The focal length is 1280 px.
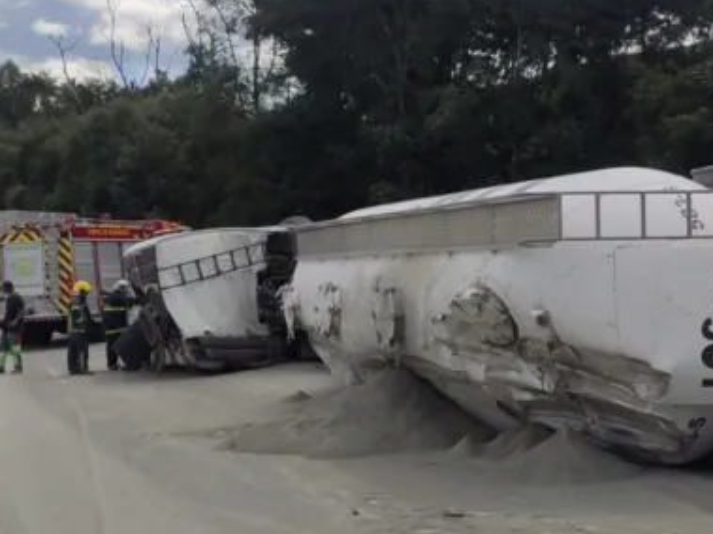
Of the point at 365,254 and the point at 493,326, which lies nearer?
the point at 493,326

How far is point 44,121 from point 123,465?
16.3 meters

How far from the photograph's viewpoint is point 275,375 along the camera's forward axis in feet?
57.9

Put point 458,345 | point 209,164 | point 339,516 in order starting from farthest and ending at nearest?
1. point 209,164
2. point 458,345
3. point 339,516

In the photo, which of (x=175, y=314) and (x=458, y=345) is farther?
(x=175, y=314)

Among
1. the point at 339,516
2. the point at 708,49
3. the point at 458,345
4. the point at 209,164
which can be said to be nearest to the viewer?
the point at 339,516

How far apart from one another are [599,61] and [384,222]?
831 centimetres

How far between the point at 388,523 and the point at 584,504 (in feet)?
4.07

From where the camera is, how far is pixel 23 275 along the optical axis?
85.0 feet

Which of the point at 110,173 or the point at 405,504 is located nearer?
the point at 405,504

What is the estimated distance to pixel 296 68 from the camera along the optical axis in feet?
61.6

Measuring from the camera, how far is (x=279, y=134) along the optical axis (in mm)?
20642

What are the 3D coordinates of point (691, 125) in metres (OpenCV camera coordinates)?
(4.80, -2.04, 18.07)

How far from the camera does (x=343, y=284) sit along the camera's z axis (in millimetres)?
12893

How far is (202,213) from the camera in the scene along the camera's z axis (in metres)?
27.2

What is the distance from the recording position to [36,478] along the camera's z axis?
9.86m

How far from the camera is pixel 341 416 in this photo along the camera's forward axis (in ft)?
37.1

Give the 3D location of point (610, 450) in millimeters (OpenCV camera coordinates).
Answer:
(1780, 1288, 8907)

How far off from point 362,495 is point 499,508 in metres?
1.11

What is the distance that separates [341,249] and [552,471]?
5.30 meters

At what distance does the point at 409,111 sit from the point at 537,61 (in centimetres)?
207

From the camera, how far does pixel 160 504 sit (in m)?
8.62

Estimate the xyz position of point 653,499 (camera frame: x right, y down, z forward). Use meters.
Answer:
(1.86, 1.46, 7.95)
